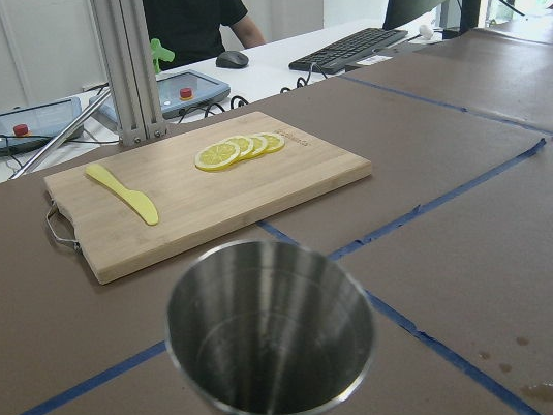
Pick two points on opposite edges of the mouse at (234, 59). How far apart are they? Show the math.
True span ≈ 9.6 cm
Edges: (216, 59), (248, 59)
Apparent span = 248 − 216 = 32 px
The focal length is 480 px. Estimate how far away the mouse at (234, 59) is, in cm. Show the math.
Distance = focal length × true span ÷ apparent span = 480 × 9.6 ÷ 32 = 144.0 cm
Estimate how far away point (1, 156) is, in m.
0.985
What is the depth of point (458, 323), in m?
0.355
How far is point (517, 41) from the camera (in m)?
0.969
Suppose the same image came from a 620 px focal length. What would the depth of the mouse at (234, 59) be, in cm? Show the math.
Distance = focal length × true span ÷ apparent span = 620 × 9.6 ÷ 32 = 186.0 cm
